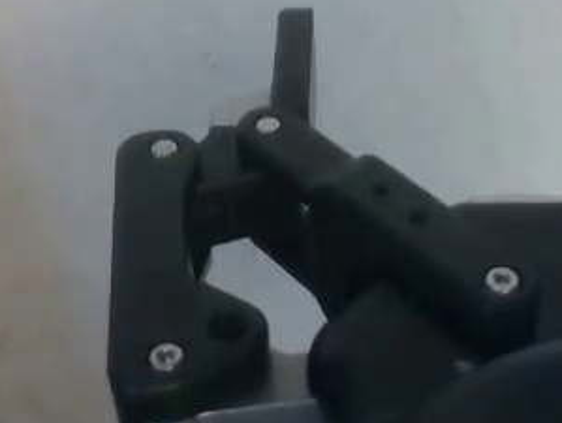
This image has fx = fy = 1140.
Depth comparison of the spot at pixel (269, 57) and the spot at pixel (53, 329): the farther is the spot at pixel (53, 329).
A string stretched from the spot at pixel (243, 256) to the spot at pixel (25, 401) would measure 10.9 cm.
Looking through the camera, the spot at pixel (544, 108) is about 39.6 cm away.
